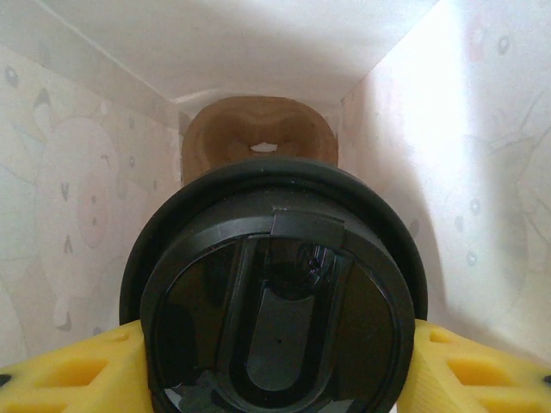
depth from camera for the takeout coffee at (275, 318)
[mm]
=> 82
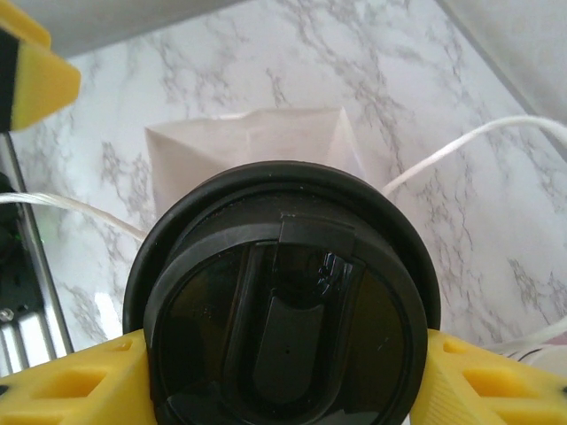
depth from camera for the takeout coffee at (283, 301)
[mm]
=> 79
